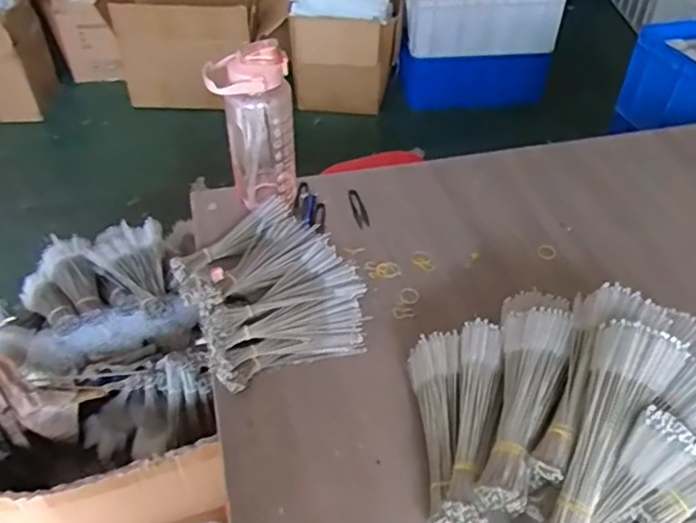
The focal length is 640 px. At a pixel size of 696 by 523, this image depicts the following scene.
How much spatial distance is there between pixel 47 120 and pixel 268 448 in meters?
2.279

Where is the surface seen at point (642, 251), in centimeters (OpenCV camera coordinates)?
(50.2, -1.8, 108.1)

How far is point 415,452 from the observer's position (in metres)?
0.800

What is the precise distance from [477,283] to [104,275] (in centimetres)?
79.0

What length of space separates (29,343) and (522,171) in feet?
3.388

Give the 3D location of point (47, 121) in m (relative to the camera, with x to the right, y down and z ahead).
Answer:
(-1.204, -0.559, 2.578)

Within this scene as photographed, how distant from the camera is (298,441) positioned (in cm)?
82.8

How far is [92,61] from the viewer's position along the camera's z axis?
2672 millimetres

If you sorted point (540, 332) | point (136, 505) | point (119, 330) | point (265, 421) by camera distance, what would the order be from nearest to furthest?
point (540, 332), point (265, 421), point (136, 505), point (119, 330)

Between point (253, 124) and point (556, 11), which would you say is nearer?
point (253, 124)

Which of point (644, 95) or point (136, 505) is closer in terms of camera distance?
point (136, 505)

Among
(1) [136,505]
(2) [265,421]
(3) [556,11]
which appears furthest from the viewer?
(3) [556,11]

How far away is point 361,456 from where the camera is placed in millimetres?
807

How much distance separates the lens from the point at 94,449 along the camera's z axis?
1.275m

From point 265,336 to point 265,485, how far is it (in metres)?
0.202

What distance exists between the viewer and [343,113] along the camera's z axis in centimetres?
262.3

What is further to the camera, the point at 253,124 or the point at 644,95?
the point at 644,95

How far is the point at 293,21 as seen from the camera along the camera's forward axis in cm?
246.2

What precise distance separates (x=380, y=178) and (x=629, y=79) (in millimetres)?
921

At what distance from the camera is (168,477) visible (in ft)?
3.557

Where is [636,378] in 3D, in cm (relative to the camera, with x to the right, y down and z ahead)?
(29.3, 11.8, 64.5)

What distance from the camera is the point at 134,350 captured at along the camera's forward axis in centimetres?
133.0

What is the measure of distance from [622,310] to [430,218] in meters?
0.474
